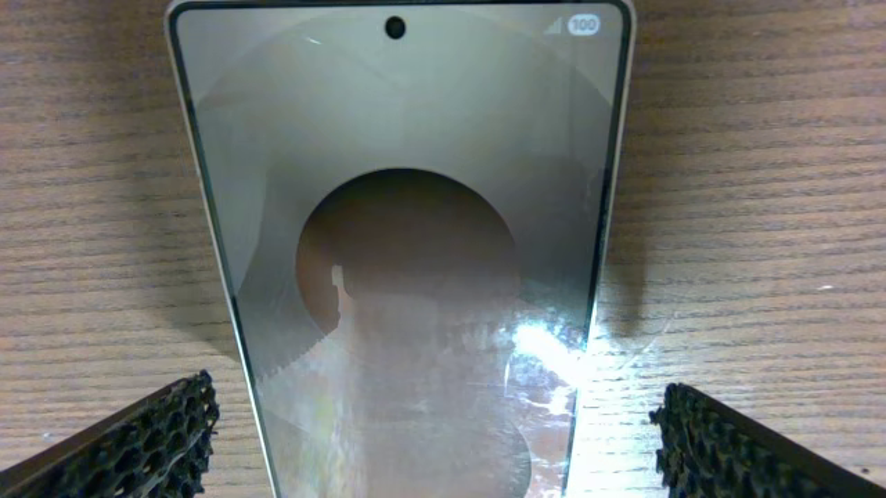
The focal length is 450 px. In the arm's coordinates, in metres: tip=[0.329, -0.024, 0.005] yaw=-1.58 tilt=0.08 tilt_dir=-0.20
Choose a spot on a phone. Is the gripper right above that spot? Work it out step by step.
Phone: at (402, 249)
Where the gripper would land: (441, 374)
Offset right in the picture ≈ -0.008 m
Offset up in the picture ≈ 0.032 m
Picture right, in the arm's axes = (cos(yaw), sin(yaw)) = (cos(-1.58), sin(-1.58)) = (-0.009, -1.000)
Picture up, in the arm's axes = (-sin(yaw), cos(yaw)) = (1.000, -0.009)
Move = offset right * picture right + offset up * picture up = -0.008 * (-0.009, -1.000) + 0.032 * (1.000, -0.009) = (0.032, 0.008) m
Goal = tip + move = (0.329, -0.024) + (0.032, 0.008) = (0.361, -0.016) m
Distance to move = sqrt(0.032^2 + 0.008^2) = 0.033 m
Lined up (within 0.02 m)? 0.033 >= 0.02, so no
